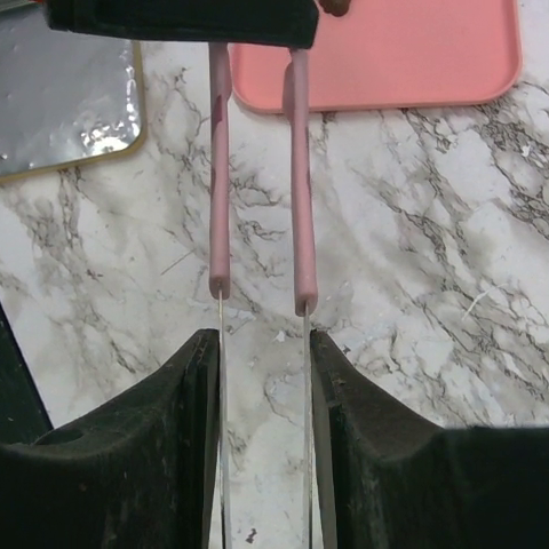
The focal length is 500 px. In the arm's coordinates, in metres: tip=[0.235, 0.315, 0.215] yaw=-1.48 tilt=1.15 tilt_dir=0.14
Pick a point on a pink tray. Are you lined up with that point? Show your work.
Pink tray: at (413, 52)
Spot straight below the gripper: (310, 384)
Error right in the image ≈ 0.086 m
Error up in the image ≈ 0.252 m
Image right, in the arm's axes = (cos(yaw), sin(yaw)) = (cos(-1.48), sin(-1.48)) = (0.091, -0.996)
Image up, in the arm's axes = (-sin(yaw), cos(yaw)) = (0.996, 0.091)
Move = error right × image right + error up × image up = 0.086 × (0.091, -0.996) + 0.252 × (0.996, 0.091) = (0.259, -0.063) m
Goal = tip + move = (0.235, 0.315) + (0.259, -0.063) = (0.494, 0.252) m
Length of the move = √(0.259² + (-0.063)²) = 0.267 m
Lined up (within 0.02 m)? 0.267 ≥ 0.02, so no
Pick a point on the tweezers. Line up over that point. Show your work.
Tweezers: at (309, 294)
Spot straight below the gripper: (310, 384)
Error right in the image ≈ 0.013 m
Error up in the image ≈ 0.013 m
Image right, in the arm's axes = (cos(yaw), sin(yaw)) = (cos(-1.48), sin(-1.48)) = (0.091, -0.996)
Image up, in the arm's axes = (-sin(yaw), cos(yaw)) = (0.996, 0.091)
Move = error right × image right + error up × image up = 0.013 × (0.091, -0.996) + 0.013 × (0.996, 0.091) = (0.014, -0.012) m
Goal = tip + move = (0.235, 0.315) + (0.014, -0.012) = (0.249, 0.303) m
Length of the move = √(0.014² + (-0.012)²) = 0.018 m
Lined up already (within 0.02 m)? 0.018 < 0.02, so yes
